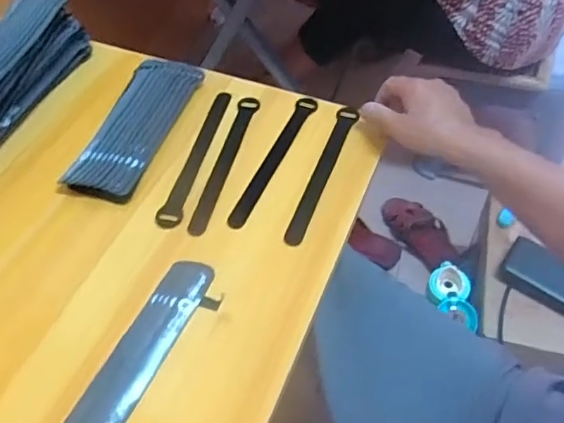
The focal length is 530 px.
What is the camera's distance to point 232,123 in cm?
62.7

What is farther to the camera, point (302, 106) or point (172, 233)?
point (302, 106)

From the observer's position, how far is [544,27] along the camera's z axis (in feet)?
2.592

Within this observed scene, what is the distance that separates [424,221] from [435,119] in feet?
1.938

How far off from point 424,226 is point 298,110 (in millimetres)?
535

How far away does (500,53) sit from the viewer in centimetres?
82.8

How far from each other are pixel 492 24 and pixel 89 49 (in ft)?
1.951

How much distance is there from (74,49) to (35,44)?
0.059m

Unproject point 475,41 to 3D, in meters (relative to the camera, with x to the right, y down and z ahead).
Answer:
(0.314, -0.276, 0.821)

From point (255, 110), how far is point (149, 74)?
0.140 meters

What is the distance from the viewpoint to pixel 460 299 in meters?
0.785

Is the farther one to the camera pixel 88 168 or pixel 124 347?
pixel 88 168

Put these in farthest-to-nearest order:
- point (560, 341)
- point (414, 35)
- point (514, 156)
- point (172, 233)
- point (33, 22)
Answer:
1. point (414, 35)
2. point (560, 341)
3. point (33, 22)
4. point (172, 233)
5. point (514, 156)

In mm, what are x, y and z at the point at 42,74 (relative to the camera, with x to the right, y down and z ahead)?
(-286, -166, 653)

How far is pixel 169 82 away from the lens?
653mm

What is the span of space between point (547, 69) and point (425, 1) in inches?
10.95

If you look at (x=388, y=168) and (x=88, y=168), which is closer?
(x=88, y=168)

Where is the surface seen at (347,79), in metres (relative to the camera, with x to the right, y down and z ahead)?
(0.150, -0.301, 1.184)

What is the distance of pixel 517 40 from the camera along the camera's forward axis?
80.0 centimetres

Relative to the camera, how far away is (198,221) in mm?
548

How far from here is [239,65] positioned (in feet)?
3.507

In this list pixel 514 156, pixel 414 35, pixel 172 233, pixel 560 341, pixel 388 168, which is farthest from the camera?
pixel 388 168

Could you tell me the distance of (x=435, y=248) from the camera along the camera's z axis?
1.053 m
